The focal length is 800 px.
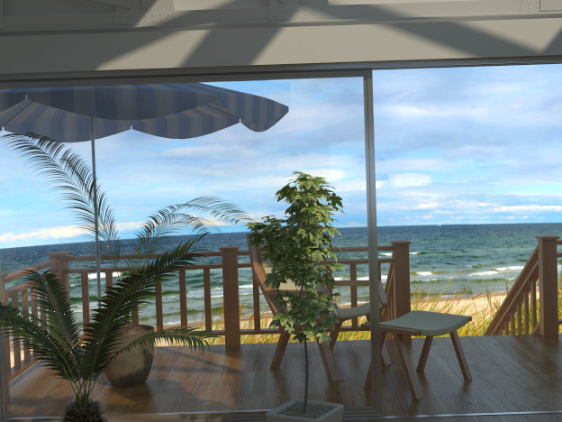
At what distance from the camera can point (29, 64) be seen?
4.39 meters

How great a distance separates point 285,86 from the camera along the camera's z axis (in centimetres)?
450

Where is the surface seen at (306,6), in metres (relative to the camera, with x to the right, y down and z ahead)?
(0.14, -1.13, 4.40)

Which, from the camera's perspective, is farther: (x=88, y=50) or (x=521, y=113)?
(x=521, y=113)

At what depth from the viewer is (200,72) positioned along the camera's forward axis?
4.42 m

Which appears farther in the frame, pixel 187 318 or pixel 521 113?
pixel 521 113

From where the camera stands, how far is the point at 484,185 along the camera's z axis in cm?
1096

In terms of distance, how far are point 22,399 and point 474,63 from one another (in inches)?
125

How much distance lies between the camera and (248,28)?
4.37 meters

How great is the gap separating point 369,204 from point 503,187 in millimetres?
6901

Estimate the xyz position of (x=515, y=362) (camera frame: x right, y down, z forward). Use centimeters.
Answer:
(167, 108, 568)

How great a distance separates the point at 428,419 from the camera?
4.47 meters

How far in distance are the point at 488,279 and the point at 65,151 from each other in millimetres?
7768

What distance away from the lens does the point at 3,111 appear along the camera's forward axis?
4.53 meters

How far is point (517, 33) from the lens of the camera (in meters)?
4.35

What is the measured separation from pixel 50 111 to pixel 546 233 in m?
8.04

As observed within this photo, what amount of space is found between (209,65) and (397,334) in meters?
1.99

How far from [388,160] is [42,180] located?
280 inches

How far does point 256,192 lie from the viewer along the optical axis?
453cm

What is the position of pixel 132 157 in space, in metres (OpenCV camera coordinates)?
(-0.84, -0.30, 4.53)

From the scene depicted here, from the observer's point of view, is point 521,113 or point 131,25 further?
point 521,113
